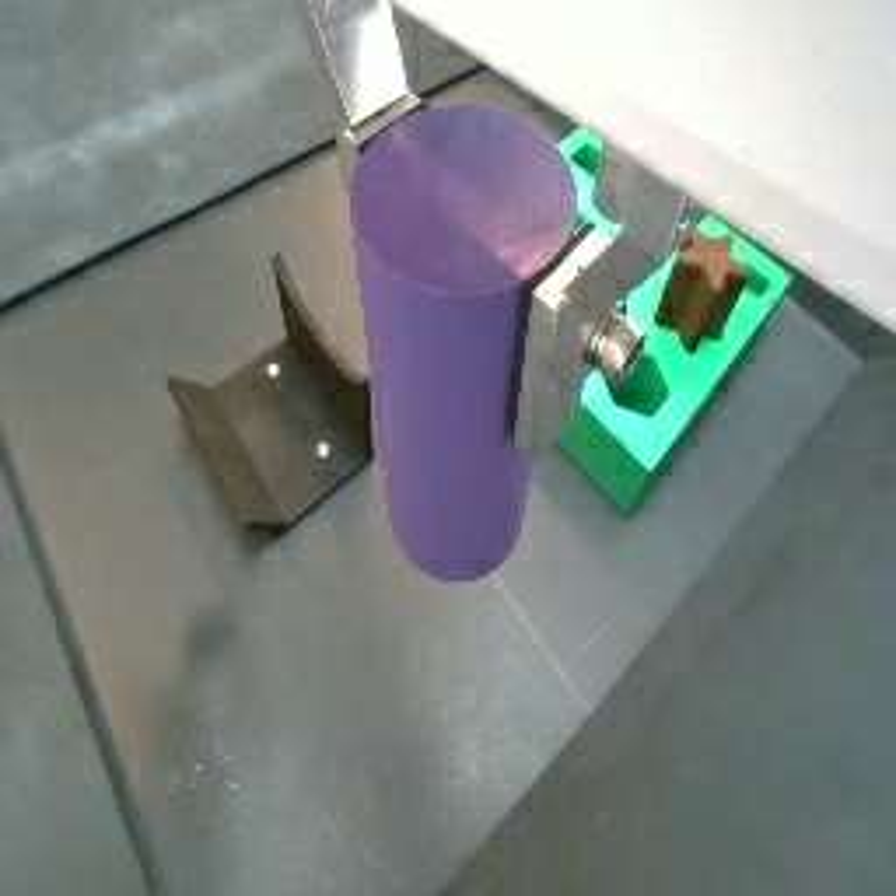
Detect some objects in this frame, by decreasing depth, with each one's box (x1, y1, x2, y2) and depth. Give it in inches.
black curved bracket: [168, 256, 374, 532], 17.0 in
brown star-shaped peg: [654, 234, 749, 354], 15.7 in
green block with holes: [560, 130, 791, 514], 15.4 in

